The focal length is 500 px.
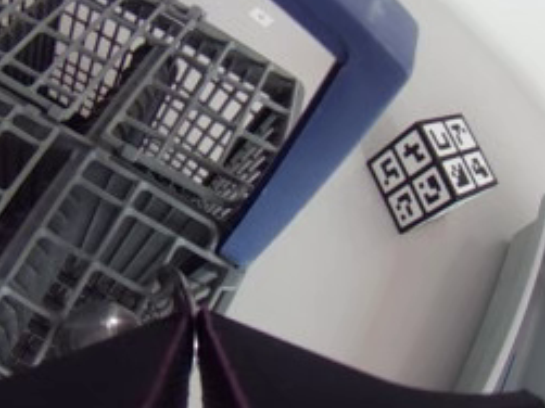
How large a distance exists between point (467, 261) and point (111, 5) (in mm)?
329

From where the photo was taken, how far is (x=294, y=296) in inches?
11.50

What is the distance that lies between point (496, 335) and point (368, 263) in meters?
0.106

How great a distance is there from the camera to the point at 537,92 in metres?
0.587

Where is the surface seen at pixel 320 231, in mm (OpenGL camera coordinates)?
(31, -18, -320)

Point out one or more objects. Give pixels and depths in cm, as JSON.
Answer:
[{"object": "printed marker", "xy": [435, 170], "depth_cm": 31.6}]

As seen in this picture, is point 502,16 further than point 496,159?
Yes

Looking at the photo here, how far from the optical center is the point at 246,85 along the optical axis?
0.567 ft

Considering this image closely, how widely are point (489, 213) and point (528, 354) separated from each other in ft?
0.431

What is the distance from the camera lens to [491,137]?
47.9 cm

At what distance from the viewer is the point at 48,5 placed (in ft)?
0.523

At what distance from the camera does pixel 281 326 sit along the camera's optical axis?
0.279 m

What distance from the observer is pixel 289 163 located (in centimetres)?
10.1

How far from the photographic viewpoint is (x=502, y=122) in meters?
0.508

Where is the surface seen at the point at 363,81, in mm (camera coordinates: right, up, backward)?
(15, 20, -78)

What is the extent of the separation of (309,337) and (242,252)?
0.164 meters

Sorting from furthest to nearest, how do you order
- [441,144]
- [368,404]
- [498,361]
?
1. [441,144]
2. [498,361]
3. [368,404]

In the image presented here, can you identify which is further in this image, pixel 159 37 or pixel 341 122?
pixel 159 37
